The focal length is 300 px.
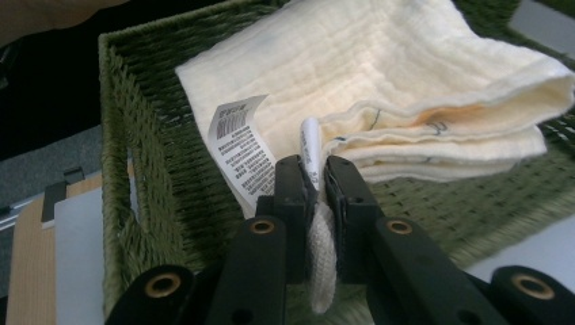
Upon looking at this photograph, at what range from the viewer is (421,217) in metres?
0.25

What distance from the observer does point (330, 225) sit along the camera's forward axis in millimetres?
85

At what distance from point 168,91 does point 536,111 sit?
28.8cm

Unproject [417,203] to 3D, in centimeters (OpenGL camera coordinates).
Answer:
(11.2, -3.6, -25.4)

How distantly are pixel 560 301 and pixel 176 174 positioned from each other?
281 mm

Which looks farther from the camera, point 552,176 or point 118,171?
point 552,176

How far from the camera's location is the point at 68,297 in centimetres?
23.0

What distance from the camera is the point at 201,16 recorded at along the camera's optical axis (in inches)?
10.05

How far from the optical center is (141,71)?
27.0cm

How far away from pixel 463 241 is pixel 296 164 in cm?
19.3

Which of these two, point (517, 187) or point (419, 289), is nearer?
point (419, 289)

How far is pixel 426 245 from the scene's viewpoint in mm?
63

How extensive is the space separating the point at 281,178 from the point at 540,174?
0.951ft

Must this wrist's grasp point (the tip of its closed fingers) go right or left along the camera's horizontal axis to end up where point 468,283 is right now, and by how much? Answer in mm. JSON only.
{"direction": "right", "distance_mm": 24}

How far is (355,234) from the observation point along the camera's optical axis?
77 mm

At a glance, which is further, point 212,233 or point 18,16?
point 212,233

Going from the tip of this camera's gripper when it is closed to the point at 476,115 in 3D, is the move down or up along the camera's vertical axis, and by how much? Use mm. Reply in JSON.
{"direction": "up", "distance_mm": 26}

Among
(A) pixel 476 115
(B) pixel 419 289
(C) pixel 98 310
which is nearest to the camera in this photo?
(B) pixel 419 289

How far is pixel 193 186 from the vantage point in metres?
0.28

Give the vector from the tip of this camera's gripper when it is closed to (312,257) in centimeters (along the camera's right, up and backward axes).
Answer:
(-0.2, -2.0, 3.0)

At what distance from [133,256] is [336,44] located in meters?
0.16

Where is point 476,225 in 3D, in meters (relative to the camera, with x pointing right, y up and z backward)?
(0.156, -0.052, -0.240)

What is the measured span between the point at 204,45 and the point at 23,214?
0.25 metres

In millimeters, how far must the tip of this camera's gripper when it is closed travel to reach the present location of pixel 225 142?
49

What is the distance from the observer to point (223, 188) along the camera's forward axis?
0.896 feet

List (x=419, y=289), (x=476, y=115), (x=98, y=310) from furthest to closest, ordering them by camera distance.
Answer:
(x=98, y=310) > (x=476, y=115) > (x=419, y=289)

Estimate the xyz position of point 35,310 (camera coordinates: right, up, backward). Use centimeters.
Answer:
(-19.7, -11.7, -23.0)
